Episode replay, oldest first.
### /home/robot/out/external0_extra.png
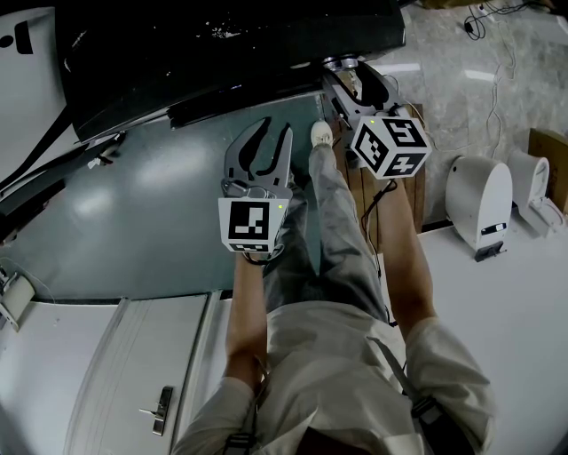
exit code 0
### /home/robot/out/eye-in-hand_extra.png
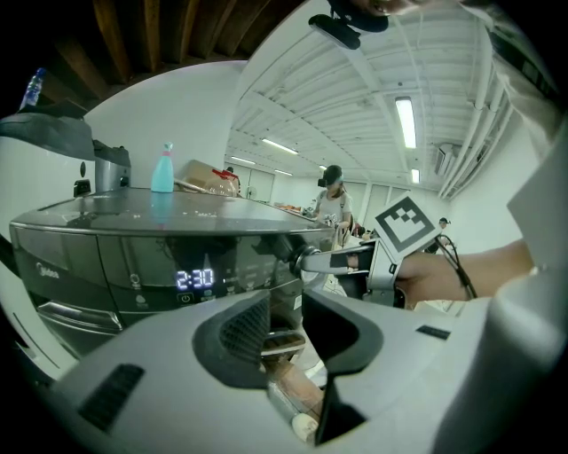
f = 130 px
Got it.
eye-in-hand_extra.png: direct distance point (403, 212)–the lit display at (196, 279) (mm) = 243
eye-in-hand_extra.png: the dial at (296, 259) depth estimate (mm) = 221
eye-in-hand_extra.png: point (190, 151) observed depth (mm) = 1129
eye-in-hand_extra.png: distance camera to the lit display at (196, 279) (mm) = 124
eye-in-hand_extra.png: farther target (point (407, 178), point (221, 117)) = point (407, 178)
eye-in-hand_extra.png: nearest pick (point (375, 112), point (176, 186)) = point (176, 186)
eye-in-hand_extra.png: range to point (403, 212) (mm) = 124
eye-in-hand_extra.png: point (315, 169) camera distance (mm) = 5010
